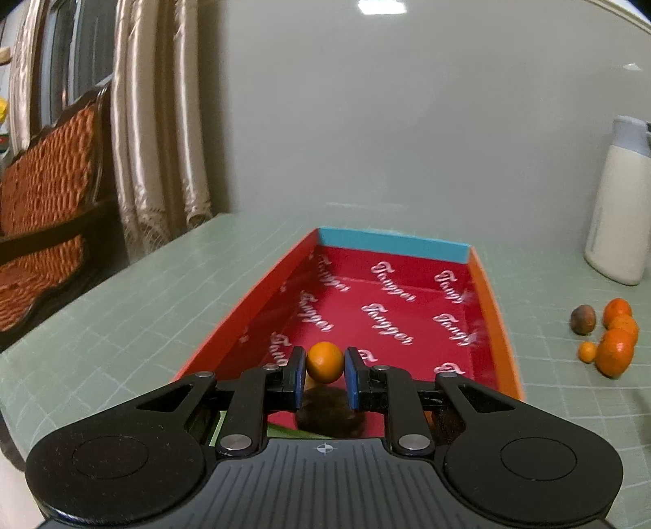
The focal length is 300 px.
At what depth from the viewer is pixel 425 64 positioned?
0.40 metres

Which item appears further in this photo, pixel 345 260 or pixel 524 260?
pixel 524 260

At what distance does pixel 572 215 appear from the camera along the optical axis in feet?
1.34

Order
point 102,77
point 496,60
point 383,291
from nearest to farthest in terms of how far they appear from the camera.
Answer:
point 383,291
point 496,60
point 102,77

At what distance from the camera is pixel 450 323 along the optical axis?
262 mm

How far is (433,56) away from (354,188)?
0.965ft

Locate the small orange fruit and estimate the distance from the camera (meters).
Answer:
(324,361), 0.132 meters

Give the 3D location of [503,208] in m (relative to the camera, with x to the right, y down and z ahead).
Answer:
(0.319, -0.128, 0.463)

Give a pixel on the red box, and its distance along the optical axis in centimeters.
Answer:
[480,293], 22.4 centimeters

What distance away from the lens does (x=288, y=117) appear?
1.738 feet

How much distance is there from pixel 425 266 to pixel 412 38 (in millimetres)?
415

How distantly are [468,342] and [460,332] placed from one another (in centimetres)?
1.5

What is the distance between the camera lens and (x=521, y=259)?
0.39 m

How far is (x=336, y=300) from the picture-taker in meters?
0.30

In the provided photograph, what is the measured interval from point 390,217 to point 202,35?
60.6 centimetres

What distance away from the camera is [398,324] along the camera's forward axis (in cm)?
26.5

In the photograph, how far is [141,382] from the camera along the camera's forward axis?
0.646 feet

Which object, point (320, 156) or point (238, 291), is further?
point (320, 156)

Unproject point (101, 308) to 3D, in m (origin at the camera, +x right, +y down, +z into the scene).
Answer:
(-0.260, 0.032, 0.285)
